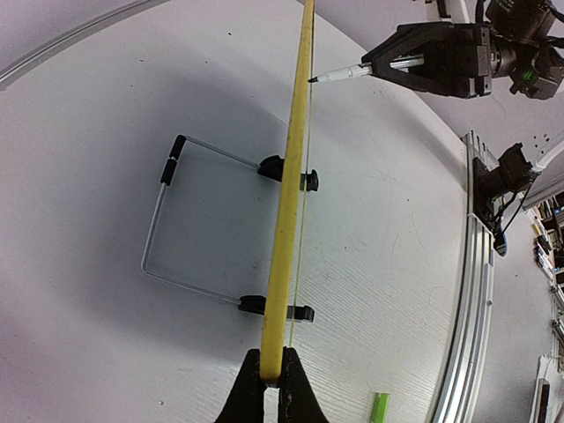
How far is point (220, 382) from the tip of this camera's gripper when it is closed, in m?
0.186

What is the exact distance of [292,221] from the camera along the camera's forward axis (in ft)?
0.286

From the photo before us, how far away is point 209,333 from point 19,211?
219 mm

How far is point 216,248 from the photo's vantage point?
0.952ft

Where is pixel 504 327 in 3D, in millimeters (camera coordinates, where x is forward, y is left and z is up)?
(432, -448, -236)

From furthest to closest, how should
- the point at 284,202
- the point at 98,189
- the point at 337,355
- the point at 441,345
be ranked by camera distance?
the point at 441,345
the point at 337,355
the point at 98,189
the point at 284,202

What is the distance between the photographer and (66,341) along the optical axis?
19.5 centimetres

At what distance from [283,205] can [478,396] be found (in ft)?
1.699

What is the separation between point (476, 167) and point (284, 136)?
520 millimetres

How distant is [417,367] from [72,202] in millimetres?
450

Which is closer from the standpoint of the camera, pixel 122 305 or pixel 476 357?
pixel 122 305

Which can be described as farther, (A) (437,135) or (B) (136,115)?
(A) (437,135)

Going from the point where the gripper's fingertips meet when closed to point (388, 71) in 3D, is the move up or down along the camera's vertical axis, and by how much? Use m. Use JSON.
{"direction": "up", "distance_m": 0.161}

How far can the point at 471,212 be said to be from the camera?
52.2cm

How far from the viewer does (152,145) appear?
305 millimetres

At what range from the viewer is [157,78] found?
0.346m

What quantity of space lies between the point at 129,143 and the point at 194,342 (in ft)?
0.704

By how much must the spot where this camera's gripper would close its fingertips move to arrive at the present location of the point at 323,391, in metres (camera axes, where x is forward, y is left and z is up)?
(0.176, -0.051, -0.142)

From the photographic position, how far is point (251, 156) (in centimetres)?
35.5

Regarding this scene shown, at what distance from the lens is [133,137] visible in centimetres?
30.0

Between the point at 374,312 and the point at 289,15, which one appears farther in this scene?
the point at 289,15

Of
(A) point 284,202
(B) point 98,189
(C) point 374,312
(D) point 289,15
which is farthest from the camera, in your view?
(D) point 289,15

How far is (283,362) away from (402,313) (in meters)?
0.335

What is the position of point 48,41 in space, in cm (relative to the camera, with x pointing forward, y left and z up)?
(30.2, 32.7, 23.8)

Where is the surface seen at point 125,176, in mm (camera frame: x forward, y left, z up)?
(279, 152, 30)

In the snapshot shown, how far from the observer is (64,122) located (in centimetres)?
26.9

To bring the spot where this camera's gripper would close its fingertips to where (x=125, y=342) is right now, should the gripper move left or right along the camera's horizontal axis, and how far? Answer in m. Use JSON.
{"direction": "left", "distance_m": 0.128}
